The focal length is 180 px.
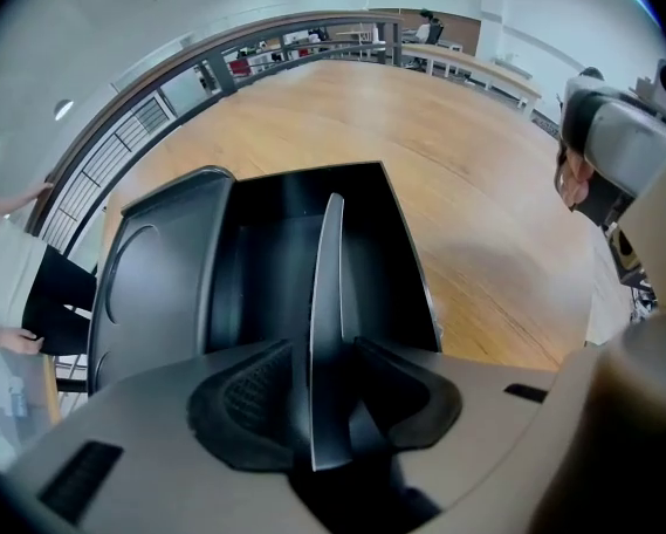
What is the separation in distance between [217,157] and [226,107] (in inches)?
13.11

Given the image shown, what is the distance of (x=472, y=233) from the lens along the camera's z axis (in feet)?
0.491

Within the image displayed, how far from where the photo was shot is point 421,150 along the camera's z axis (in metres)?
0.198

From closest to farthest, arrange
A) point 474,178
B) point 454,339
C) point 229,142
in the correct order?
point 454,339
point 474,178
point 229,142

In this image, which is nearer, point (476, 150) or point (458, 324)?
point (458, 324)

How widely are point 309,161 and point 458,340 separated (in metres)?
0.258

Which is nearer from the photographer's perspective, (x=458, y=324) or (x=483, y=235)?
(x=458, y=324)

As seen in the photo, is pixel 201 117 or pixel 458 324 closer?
pixel 458 324

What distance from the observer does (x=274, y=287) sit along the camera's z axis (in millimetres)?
137

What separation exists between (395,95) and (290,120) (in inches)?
9.30

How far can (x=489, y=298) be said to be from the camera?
12.8 centimetres

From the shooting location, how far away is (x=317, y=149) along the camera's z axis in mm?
221

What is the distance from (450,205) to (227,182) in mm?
216

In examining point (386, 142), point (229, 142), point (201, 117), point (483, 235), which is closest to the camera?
point (483, 235)

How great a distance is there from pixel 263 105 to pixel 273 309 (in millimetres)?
486

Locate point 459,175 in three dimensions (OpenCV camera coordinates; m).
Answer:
(0.158, -0.111, 0.177)

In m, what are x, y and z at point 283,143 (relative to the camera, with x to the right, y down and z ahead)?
(-0.078, -0.198, 0.239)

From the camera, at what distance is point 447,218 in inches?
6.25

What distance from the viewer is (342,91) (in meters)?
0.305

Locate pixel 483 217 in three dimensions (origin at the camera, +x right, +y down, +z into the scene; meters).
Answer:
(0.163, -0.051, 0.154)

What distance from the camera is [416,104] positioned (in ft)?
0.832

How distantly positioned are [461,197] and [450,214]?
0.111 feet

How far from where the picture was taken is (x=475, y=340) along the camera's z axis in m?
0.119
